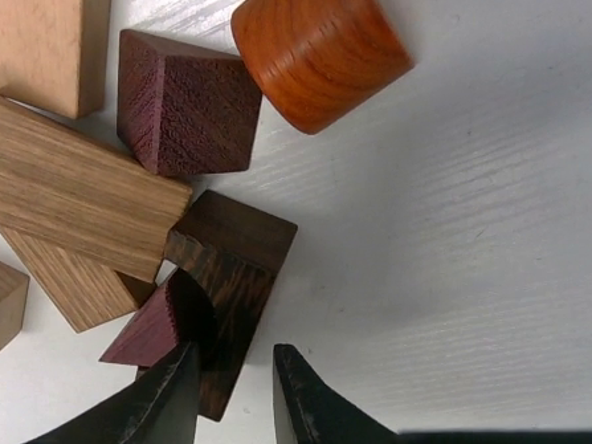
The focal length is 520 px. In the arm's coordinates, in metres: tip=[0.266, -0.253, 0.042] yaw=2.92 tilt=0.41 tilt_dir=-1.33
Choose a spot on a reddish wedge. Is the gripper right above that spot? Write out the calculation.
Reddish wedge: pixel (159, 329)
Spot straight below the gripper: (237, 352)
Offset right in the image ≈ -0.024 m
Offset up in the image ≈ 0.005 m
Image right, in the arm's axes = (cos(yaw), sin(yaw)) = (cos(2.92), sin(2.92)) = (-0.976, 0.220)
Image up, in the arm's axes = (-sin(yaw), cos(yaw)) = (-0.220, -0.976)
Move = offset right · image right + offset up · image up = -0.024 · (-0.976, 0.220) + 0.005 · (-0.220, -0.976) = (0.022, -0.010) m
New position = tip + move = (0.266, -0.253) + (0.022, -0.010) = (0.288, -0.263) m
Length of the move = √(0.022² + (-0.010)²) = 0.024 m
Lined up (within 0.02 m)? 0.024 ≥ 0.02, so no
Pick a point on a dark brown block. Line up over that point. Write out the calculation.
Dark brown block: pixel (235, 267)
Spot straight below the gripper: (237, 352)
Offset right in the image ≈ 0.000 m
Offset up in the image ≈ 0.028 m
Image right, in the arm's axes = (cos(yaw), sin(yaw)) = (cos(2.92), sin(2.92)) = (-0.976, 0.220)
Image up, in the arm's axes = (-sin(yaw), cos(yaw)) = (-0.220, -0.976)
Move = offset right · image right + offset up · image up = 0.000 · (-0.976, 0.220) + 0.028 · (-0.220, -0.976) = (-0.006, -0.027) m
New position = tip + move = (0.266, -0.253) + (-0.006, -0.027) = (0.260, -0.280) m
Length of the move = √((-0.006)² + (-0.027)²) = 0.028 m
Lined up to begin with (within 0.02 m)? 0.028 ≥ 0.02, so no
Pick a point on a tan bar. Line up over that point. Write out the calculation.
Tan bar: pixel (56, 187)
Spot straight below the gripper: (237, 352)
Offset right in the image ≈ -0.050 m
Offset up in the image ≈ 0.045 m
Image right, in the arm's axes = (cos(yaw), sin(yaw)) = (cos(2.92), sin(2.92)) = (-0.976, 0.220)
Image up, in the arm's axes = (-sin(yaw), cos(yaw)) = (-0.220, -0.976)
Move = offset right · image right + offset up · image up = -0.050 · (-0.976, 0.220) + 0.045 · (-0.220, -0.976) = (0.039, -0.055) m
New position = tip + move = (0.266, -0.253) + (0.039, -0.055) = (0.305, -0.308) m
Length of the move = √(0.039² + (-0.055)²) = 0.067 m
Lined up to begin with (within 0.02 m)? 0.067 ≥ 0.02, so no
